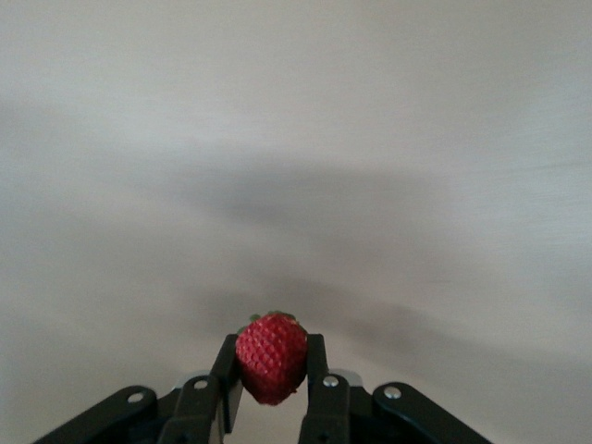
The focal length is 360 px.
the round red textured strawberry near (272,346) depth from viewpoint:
132 mm
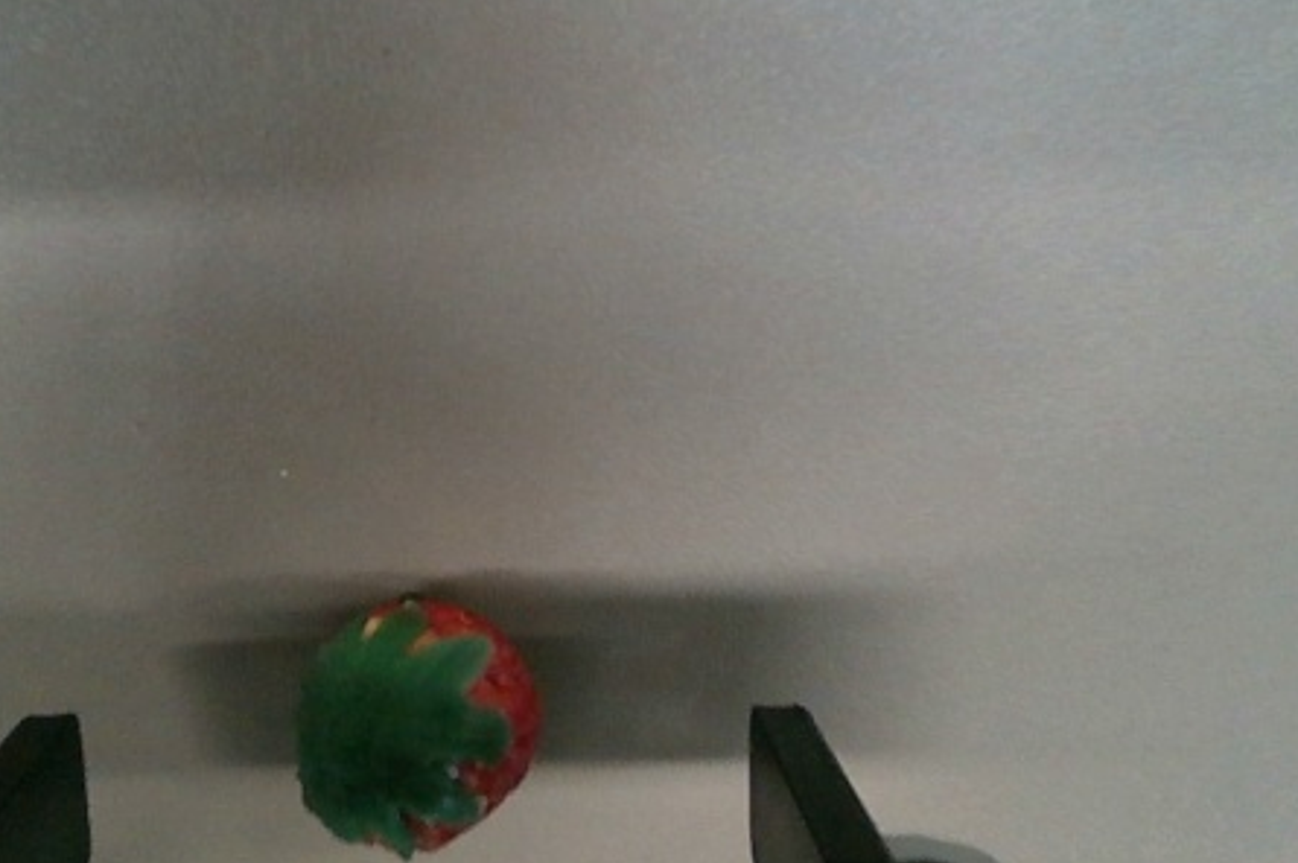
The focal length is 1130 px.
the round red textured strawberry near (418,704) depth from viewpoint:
141 mm
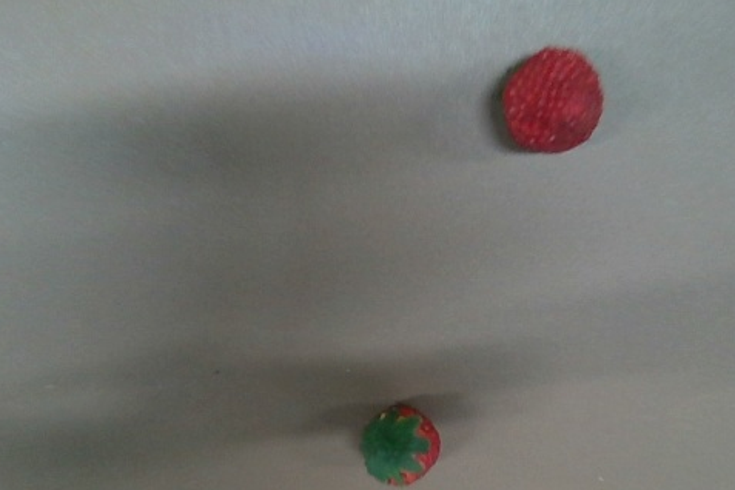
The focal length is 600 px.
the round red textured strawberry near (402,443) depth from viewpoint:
233 mm
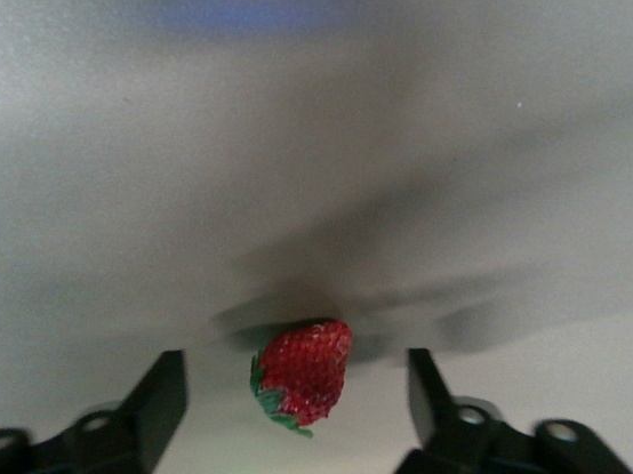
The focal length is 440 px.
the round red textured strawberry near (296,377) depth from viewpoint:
142 mm
